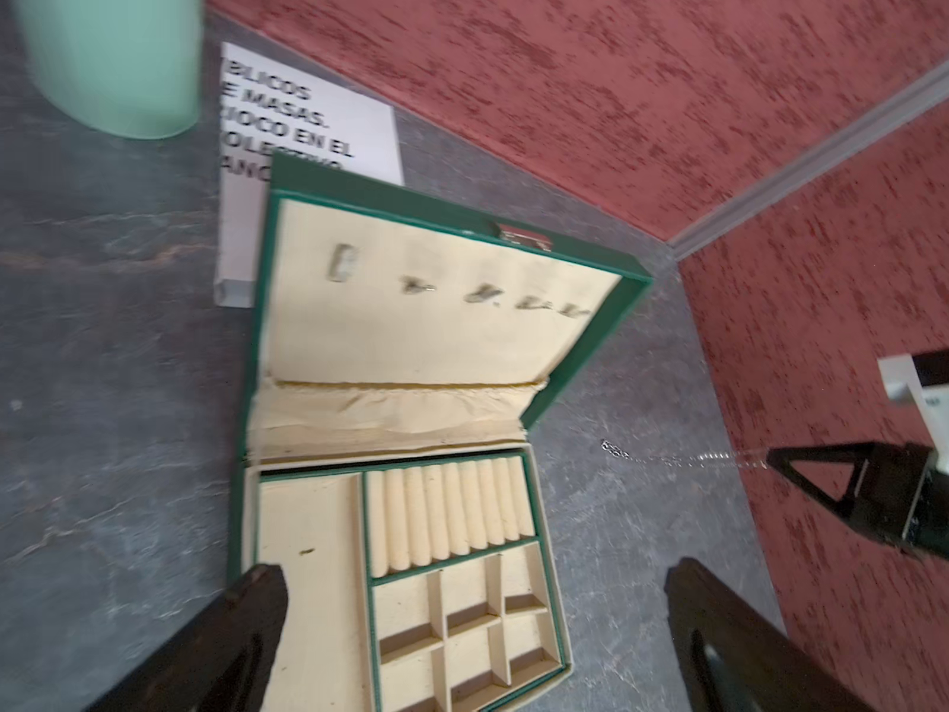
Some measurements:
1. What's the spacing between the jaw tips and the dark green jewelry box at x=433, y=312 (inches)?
6.3 inches
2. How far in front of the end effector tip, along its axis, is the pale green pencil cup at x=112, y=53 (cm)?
25.6 centimeters
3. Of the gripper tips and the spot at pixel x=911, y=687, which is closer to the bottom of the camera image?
The spot at pixel x=911, y=687
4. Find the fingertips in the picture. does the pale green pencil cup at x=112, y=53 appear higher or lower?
Higher
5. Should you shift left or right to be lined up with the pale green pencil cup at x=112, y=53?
Left
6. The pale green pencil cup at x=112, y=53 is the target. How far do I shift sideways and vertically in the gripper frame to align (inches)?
9.4 inches to the left, 5.3 inches up
